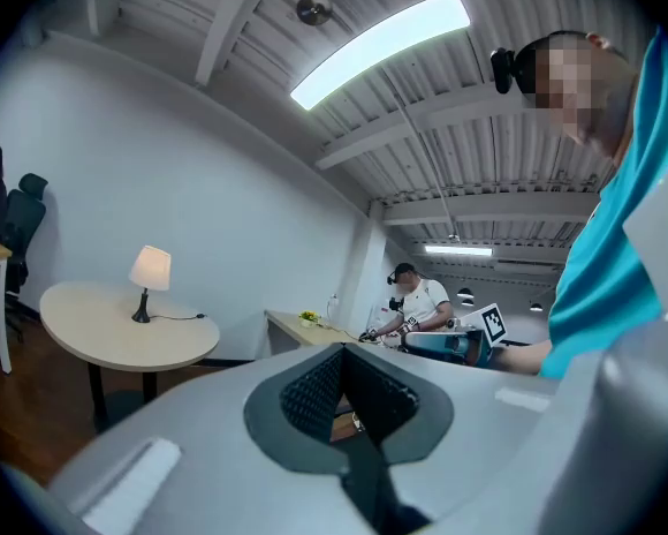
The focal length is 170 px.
### Pick the farther one: the spot at [283, 369] or the spot at [244, 256]. Tell me briefly.
Looks like the spot at [244, 256].

### What's the range from the camera to the spot at [267, 250]? Tell me briefly.
Approximately 2.13m.

### What distance is there between the spot at [256, 224] and the spot at [328, 407]? Tell me briefly.
About 2.24m apart.

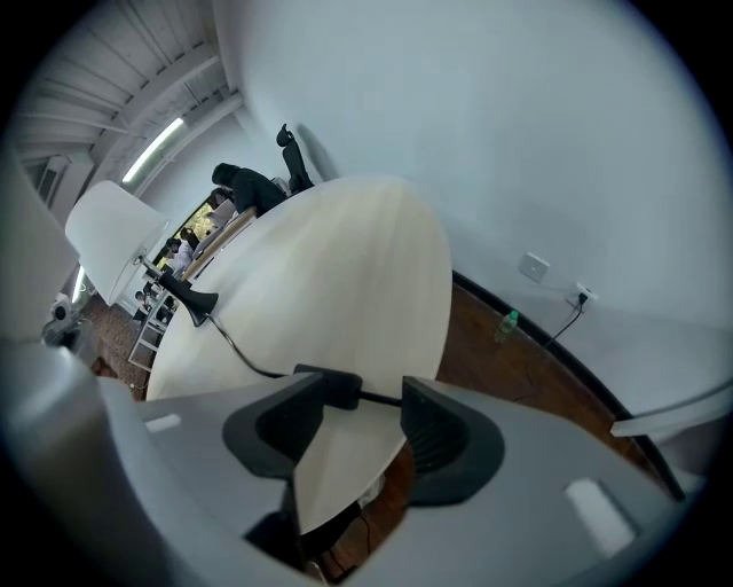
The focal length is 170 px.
### What's the range from the camera to the spot at [435, 416]? Tell me briefly.
Approximately 0.06m.

### What distance is there between the spot at [435, 416] and the spot at [418, 427]? Tell me briefly.
About 0.02m apart.

